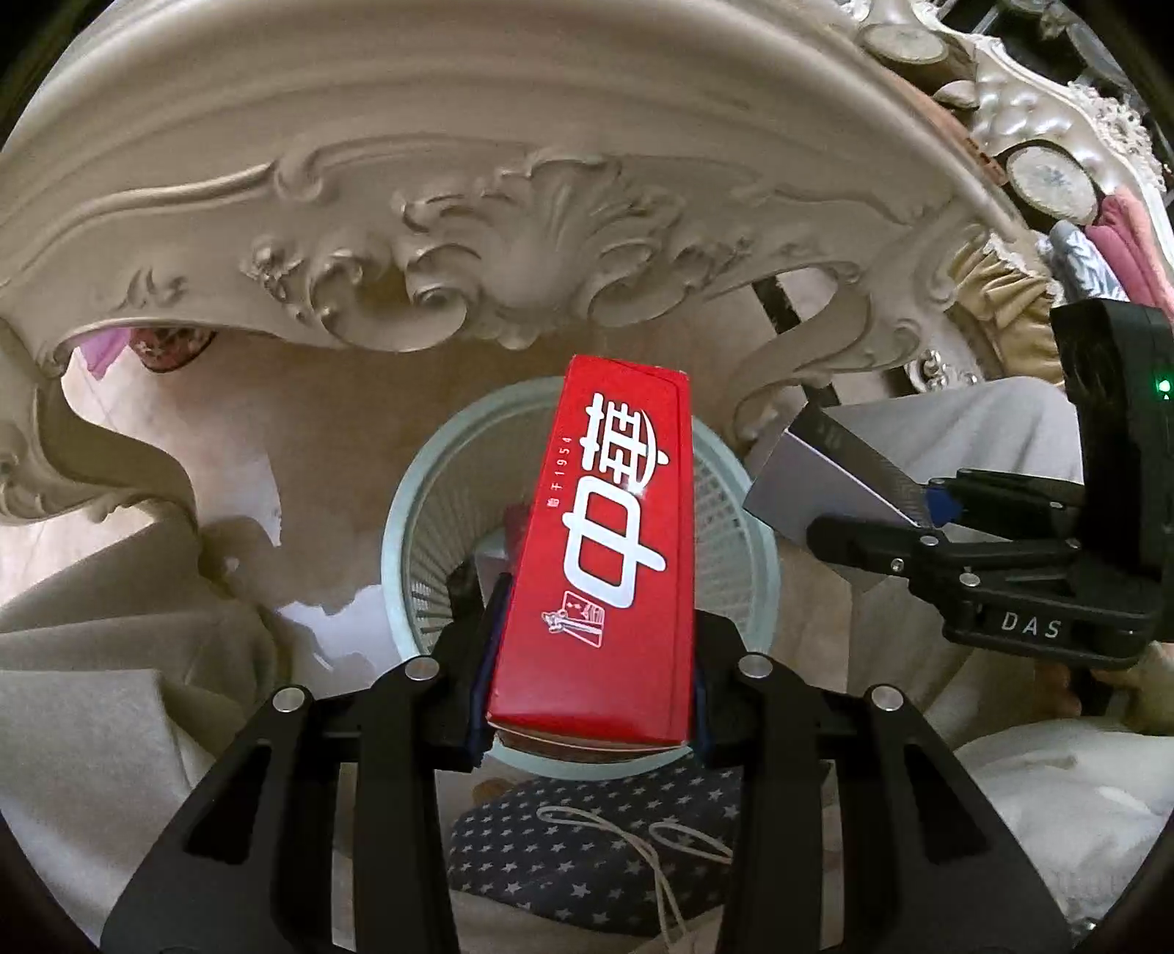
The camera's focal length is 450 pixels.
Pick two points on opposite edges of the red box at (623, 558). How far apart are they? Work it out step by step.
Actual size ≈ 3.4 cm
Edges: (524, 542), (694, 570)
Size in the image = sqrt((694 - 524)^2 + (570 - 542)^2) = 172 px
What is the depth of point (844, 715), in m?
0.07
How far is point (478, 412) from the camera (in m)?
0.26
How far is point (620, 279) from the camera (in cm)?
21.0
